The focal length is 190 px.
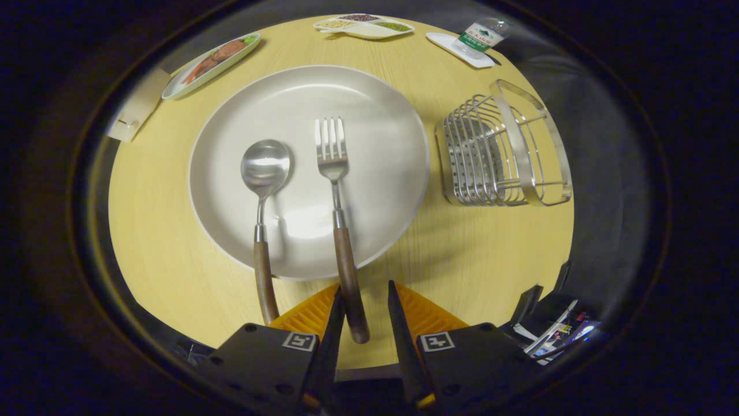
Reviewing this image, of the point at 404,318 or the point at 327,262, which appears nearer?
the point at 404,318

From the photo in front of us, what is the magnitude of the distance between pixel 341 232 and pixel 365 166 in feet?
0.237

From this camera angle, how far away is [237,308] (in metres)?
0.140

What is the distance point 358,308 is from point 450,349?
3.10 inches

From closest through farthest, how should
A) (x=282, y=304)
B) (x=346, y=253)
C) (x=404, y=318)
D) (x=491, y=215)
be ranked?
(x=404, y=318)
(x=346, y=253)
(x=282, y=304)
(x=491, y=215)

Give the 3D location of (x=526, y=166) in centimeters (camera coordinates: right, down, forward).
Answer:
(8.1, -3.0, 7.2)

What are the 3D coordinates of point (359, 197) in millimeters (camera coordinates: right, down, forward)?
(-11, -17, 160)

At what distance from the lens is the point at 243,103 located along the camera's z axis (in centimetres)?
12.4

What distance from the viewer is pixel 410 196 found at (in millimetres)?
147

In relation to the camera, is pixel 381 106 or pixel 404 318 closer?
pixel 404 318

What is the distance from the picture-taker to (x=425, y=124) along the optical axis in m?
0.181

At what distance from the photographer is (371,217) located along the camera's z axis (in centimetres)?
15.6

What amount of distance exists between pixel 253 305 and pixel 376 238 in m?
0.151

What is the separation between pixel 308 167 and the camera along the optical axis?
0.154 metres

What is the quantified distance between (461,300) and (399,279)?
0.289 ft

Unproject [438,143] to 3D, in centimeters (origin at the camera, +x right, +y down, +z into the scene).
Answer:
(6.9, -8.8, 17.9)

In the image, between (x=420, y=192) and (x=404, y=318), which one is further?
(x=420, y=192)

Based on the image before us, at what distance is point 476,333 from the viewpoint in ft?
0.197

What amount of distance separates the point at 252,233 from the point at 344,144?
0.120m

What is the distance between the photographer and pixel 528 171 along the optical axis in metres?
0.072

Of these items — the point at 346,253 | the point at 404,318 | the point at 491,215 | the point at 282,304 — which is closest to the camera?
the point at 404,318

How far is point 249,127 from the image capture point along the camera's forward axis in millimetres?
139

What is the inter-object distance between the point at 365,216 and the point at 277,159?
0.095 meters
